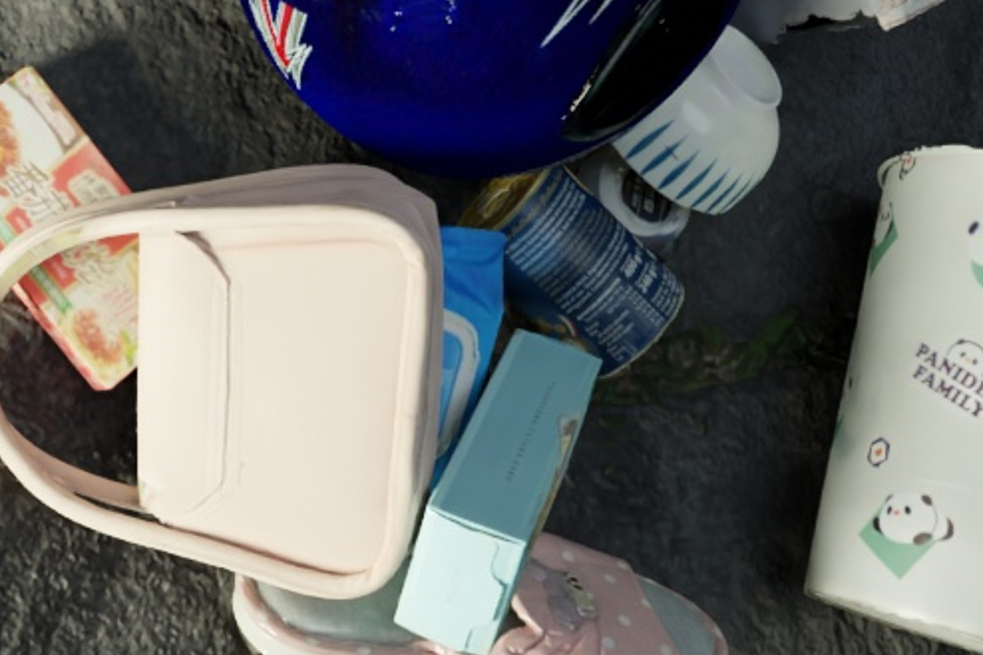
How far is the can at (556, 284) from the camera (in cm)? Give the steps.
Edges: (485, 185), (653, 345)
Actual span ≈ 12.7 cm
Span in the image = √((653 − 485)² + (345 − 185)²) = 232 px
Focal length ≈ 1830 px
Depth = focal length × actual span ÷ span in the image = 1830 × 12.7 ÷ 232 = 100.2 cm
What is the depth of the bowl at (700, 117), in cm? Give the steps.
Edges: (647, 184), (770, 61)
Actual span ≈ 9.6 cm
Span in the image = √((770 − 647)² + (184 − 61)²) = 174 px
Depth = focal length × actual span ÷ span in the image = 1830 × 9.6 ÷ 174 = 101.0 cm
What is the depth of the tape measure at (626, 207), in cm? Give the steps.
Edges: (579, 160), (677, 239)
Actual span ≈ 7.2 cm
Span in the image = √((677 − 579)² + (239 − 160)²) = 126 px
Depth = focal length × actual span ÷ span in the image = 1830 × 7.2 ÷ 126 = 104.6 cm
